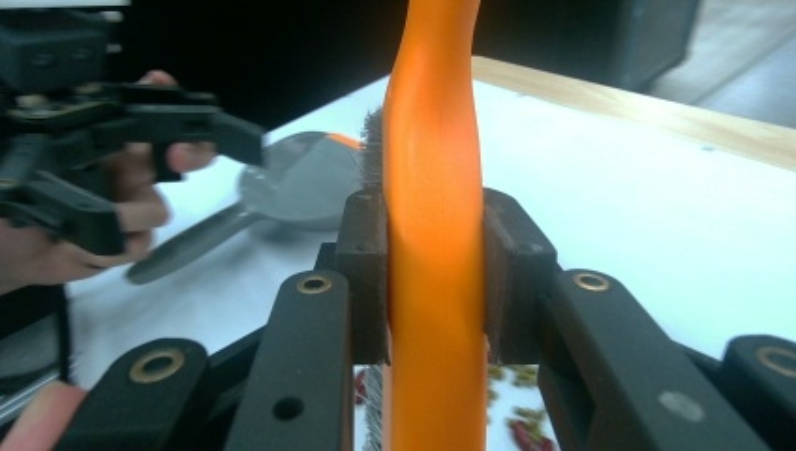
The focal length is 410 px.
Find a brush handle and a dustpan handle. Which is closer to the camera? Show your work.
Brush handle: at (436, 188), depth ≈ 8.4 cm
Dustpan handle: at (181, 247), depth ≈ 31.4 cm
Comparison: 8.4 < 31.4
Closer: brush handle
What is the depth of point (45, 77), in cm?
20.6
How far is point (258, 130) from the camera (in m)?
0.245
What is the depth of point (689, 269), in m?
0.260
